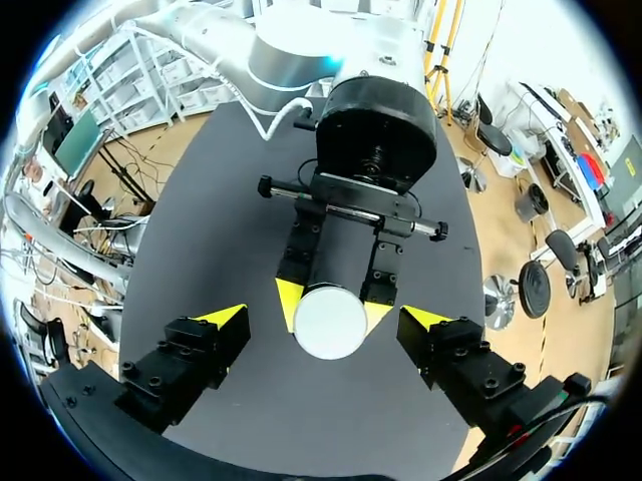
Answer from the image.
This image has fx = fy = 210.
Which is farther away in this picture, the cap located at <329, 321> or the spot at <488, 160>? Farther: the spot at <488, 160>
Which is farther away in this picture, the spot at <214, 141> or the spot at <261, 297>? Farther: the spot at <214, 141>
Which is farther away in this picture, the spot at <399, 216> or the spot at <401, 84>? Farther: the spot at <399, 216>
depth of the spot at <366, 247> Roughly 0.326 meters.
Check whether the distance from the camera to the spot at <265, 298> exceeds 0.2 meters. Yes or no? Yes.
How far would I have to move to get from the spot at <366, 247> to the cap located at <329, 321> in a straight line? Looks like 0.237 meters.
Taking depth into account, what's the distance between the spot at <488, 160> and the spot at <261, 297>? Estimated: 2.252 meters.
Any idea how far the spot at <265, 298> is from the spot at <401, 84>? That's roughly 0.297 meters.
